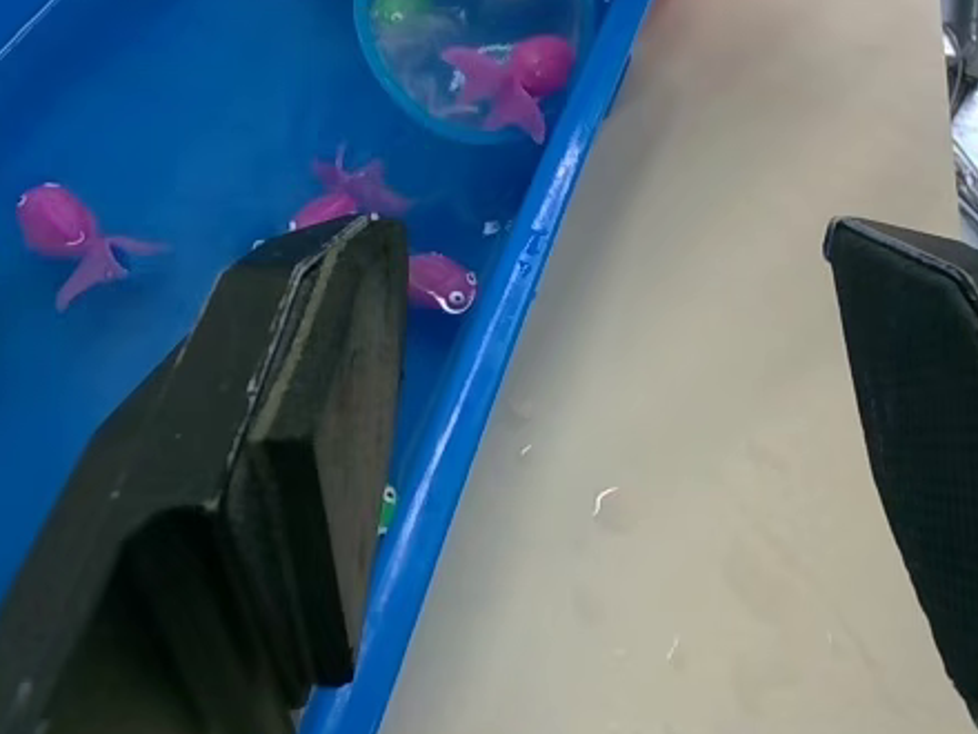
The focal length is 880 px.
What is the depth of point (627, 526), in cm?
25.9
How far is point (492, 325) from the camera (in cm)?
20.0
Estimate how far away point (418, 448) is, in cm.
18.3
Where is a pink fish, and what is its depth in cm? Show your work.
Position in the image: (56, 223)
Edge pixels: (61, 185), (112, 279)
Size in pixels = sqrt((112 - 61)**2 + (279 - 185)**2) = 107 px
Real size ~ 3.0 cm
Distance = focal length * real size / size in pixels = 880 * 3.0 / 107 = 24.7 cm
